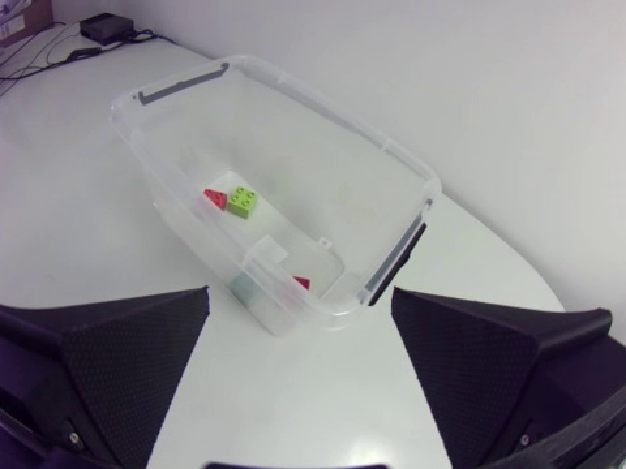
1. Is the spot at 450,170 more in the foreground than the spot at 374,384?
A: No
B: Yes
A
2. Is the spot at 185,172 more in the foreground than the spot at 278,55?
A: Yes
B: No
A
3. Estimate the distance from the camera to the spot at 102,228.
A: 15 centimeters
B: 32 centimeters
B
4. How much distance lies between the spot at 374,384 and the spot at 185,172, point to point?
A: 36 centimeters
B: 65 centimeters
A
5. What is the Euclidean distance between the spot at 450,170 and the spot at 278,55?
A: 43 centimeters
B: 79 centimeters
A
